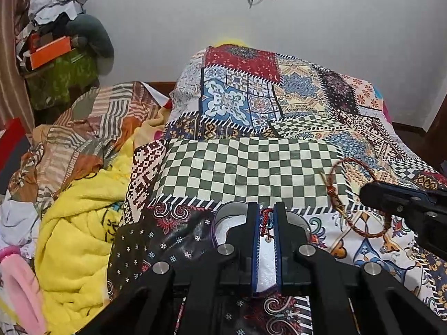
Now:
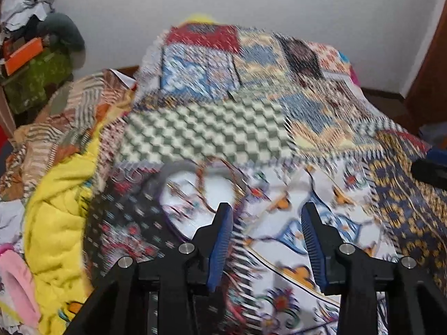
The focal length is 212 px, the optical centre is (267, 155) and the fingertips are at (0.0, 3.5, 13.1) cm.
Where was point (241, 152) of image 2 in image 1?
[298, 196]
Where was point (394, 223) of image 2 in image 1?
[432, 266]
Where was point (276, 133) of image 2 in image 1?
[333, 177]
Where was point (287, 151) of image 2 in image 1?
[344, 197]
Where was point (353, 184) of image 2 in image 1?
[399, 230]
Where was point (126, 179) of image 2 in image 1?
[171, 215]
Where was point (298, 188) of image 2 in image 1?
[353, 236]
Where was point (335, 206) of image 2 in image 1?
[384, 252]
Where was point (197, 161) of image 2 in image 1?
[251, 202]
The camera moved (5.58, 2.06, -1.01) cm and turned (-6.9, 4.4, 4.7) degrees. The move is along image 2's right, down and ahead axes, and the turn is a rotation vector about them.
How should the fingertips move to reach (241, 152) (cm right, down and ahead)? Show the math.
Same point in image 1: (298, 196)
Lens distortion: small
Without the rotation = (298, 196) rotated by (6.9, -4.4, -4.7) degrees = (283, 168)
Shift in x = 283 − 241 = 42 px
Pixels from centre = 283 − 267 = 16 px
Depth = (focal length × move right − pixels from centre × move ahead) / shift = (212 × 5.58 − 16 × (-1.01)) / 42 = (1182.96 − (-16.16)) / 42 = 1199.12 / 42 = 28.6 cm
Right of the camera = (x − centre x) × depth / focal length = (241 − 267) × 28.6 / 212 = -3.5 cm
Down from the camera = (y − centre y) × depth / focal length = (152 − 155) × 28.6 / 212 = -0.4 cm
Offset = (right, down, depth) − fingertips = (-3.5, -0.4, 28.6) − (0.0, 3.5, 13.1) = (-3.5, -3.9, 15.5) cm
Is that point where the fingertips would close? no
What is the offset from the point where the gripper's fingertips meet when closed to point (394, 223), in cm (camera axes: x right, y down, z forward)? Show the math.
Same point in image 1: (432, 266)
Lens distortion: too large to triangulate
Depth by eye ≈ 25.8 cm
Right of the camera ≈ 18.5 cm
Down from the camera ≈ 9.9 cm
Offset = (right, down, depth) − fingertips = (18.5, 9.9, 25.8) − (0.0, 3.5, 13.1) = (18.5, 6.4, 12.7) cm
Is that point where the fingertips would close? no
